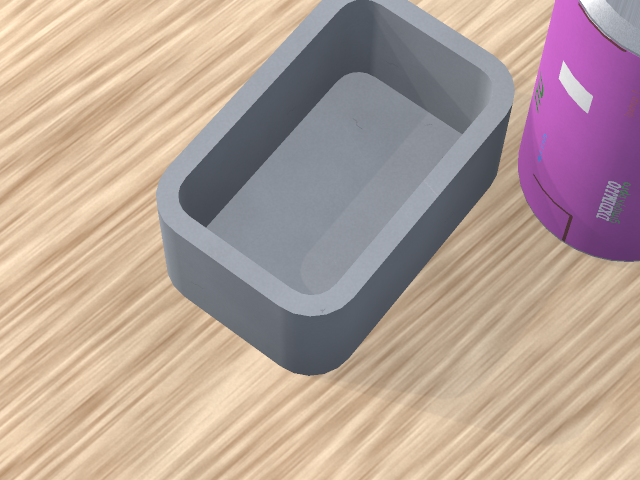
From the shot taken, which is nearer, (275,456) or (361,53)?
(275,456)

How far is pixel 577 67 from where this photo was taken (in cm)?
46.2

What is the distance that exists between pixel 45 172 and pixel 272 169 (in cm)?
7.4

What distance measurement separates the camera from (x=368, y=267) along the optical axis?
1.602 ft

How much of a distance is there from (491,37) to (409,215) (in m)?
0.107

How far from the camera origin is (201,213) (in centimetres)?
53.0

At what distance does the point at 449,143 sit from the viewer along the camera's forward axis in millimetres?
555

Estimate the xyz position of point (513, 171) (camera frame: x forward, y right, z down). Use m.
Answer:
(0.555, 0.063, -0.022)

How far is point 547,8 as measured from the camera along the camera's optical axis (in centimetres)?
58.3

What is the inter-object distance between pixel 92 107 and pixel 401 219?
126mm

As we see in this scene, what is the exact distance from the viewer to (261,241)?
1.768 ft

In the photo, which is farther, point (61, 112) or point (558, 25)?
point (61, 112)

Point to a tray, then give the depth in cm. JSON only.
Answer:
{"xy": [333, 178], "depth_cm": 54.9}

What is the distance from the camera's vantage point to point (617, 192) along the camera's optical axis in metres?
0.497

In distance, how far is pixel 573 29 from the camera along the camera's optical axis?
0.454m

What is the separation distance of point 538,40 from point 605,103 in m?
0.118

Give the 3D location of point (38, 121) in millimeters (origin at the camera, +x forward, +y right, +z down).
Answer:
(561, -93, -39)

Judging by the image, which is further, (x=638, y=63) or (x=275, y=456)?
(x=275, y=456)
